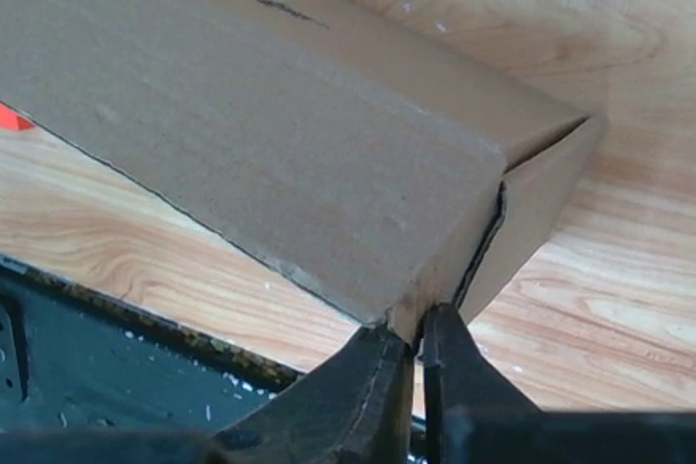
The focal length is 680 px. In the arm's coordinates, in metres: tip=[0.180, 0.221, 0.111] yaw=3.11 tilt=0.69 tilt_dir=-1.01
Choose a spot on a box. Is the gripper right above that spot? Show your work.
Box: at (356, 151)
Going straight down, the gripper lands at: (551, 194)
Gap right in the picture ≈ -0.014 m
Gap up in the picture ≈ 0.034 m
Picture right, in the arm's axes = (cos(yaw), sin(yaw)) = (cos(3.11), sin(3.11)) = (-1.000, 0.032)
Picture up, in the arm's axes = (-sin(yaw), cos(yaw)) = (-0.032, -1.000)
Move = gap right * picture right + gap up * picture up = -0.014 * (-1.000, 0.032) + 0.034 * (-0.032, -1.000) = (0.013, -0.034) m
Goal = tip + move = (0.180, 0.221) + (0.013, -0.034) = (0.193, 0.187) m
Length of the move = sqrt(0.013^2 + (-0.034)^2) = 0.036 m
Lined up (within 0.02 m)? 0.036 >= 0.02, so no
